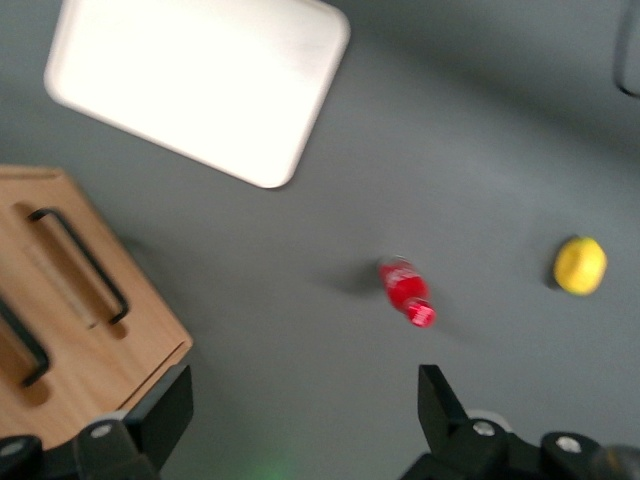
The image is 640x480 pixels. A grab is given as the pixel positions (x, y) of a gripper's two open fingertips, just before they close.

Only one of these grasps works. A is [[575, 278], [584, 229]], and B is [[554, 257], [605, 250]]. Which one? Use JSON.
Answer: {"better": "B", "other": "finger_hits_object"}

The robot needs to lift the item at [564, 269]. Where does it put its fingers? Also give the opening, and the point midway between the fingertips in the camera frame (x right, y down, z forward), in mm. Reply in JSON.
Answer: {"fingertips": [[553, 250], [607, 265]], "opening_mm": 88, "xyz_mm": [387, 26, 577]}

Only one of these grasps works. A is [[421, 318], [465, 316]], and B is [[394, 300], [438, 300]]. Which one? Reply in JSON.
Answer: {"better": "B", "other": "finger_hits_object"}

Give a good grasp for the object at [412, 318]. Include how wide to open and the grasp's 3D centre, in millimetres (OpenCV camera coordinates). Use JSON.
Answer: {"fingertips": [[401, 328], [431, 284]], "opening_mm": 64, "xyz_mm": [108, 78, 452]}

